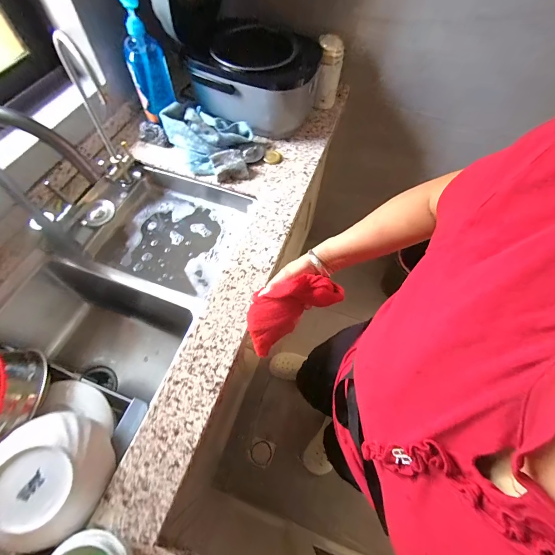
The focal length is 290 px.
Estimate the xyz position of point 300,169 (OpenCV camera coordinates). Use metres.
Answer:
(0.064, -0.301, 0.818)

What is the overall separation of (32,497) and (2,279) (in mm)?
466

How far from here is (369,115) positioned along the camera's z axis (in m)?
1.116

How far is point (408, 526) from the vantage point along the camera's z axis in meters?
0.237

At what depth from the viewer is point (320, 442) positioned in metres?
1.211

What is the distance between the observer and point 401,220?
1.378 feet

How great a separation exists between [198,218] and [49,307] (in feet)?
1.876

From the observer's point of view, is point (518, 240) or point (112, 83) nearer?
point (518, 240)

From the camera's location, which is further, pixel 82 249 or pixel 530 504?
pixel 82 249

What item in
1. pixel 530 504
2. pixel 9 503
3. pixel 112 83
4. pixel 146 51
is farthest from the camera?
pixel 112 83

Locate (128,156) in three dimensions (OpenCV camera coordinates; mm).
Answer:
(-403, -328, 793)

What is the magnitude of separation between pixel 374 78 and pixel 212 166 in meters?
0.637

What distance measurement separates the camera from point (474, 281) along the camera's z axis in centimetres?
22.1

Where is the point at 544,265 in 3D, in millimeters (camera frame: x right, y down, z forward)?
(162, -7, 178)

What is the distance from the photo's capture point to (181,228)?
80.3 cm

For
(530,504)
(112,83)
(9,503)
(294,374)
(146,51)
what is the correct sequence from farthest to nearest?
(294,374)
(112,83)
(146,51)
(9,503)
(530,504)

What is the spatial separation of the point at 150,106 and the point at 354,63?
26.06 inches

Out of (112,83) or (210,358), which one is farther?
(112,83)

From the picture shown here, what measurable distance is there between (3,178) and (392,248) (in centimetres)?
69.6

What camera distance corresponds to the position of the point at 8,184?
1.786ft

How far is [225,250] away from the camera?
2.537ft

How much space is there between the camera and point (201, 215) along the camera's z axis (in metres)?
0.831
